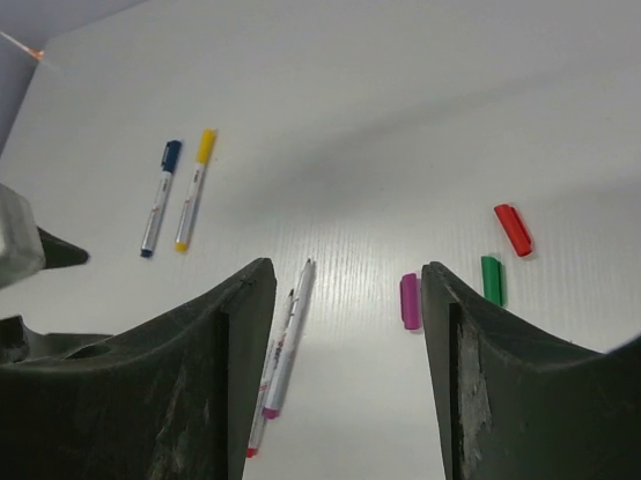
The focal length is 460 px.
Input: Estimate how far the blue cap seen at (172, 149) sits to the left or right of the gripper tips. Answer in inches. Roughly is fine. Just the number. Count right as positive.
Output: -9
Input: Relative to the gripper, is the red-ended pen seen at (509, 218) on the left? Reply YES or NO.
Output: NO.
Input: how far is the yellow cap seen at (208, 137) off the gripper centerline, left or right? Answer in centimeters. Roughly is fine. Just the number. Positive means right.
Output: -17
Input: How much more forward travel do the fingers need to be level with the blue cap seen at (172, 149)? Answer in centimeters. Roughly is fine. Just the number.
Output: 31
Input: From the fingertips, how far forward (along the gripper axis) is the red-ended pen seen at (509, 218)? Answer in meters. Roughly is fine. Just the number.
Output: 0.13
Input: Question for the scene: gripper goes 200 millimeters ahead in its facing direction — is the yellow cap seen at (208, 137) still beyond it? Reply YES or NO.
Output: YES.
